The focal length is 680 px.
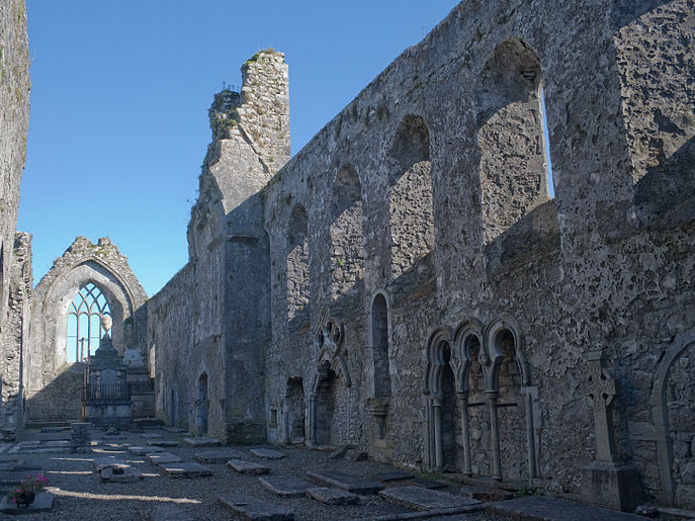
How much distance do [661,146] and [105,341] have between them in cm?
1980

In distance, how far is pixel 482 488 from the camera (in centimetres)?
720

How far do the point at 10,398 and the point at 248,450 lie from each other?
8.21 m

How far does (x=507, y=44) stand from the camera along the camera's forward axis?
800 cm

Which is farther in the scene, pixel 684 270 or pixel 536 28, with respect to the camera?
pixel 536 28

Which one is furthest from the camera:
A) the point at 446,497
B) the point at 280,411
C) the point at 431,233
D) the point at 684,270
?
the point at 280,411

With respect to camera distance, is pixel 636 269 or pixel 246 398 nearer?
pixel 636 269

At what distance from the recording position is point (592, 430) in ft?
20.3

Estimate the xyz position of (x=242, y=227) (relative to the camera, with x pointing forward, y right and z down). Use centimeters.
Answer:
(1586, -247, -78)

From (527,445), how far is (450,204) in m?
3.17

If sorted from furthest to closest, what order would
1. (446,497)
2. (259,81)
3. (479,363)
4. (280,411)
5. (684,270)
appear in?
1. (259,81)
2. (280,411)
3. (479,363)
4. (446,497)
5. (684,270)

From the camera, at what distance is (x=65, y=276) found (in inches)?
1112

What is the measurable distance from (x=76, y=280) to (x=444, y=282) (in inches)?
924

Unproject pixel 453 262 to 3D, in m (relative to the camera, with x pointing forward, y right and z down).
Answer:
(8.63, 1.34, 0.03)

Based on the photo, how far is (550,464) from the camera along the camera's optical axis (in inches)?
263

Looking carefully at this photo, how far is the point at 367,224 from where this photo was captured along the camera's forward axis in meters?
11.0

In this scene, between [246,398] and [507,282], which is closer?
[507,282]

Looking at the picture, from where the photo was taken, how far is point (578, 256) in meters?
6.61

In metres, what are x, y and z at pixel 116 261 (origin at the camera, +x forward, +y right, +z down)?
(29.35, -10.07, 0.04)

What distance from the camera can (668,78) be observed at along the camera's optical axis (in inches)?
247

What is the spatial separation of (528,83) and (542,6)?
1292 mm

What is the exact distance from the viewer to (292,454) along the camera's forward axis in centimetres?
1210

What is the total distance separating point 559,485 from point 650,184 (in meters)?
2.92
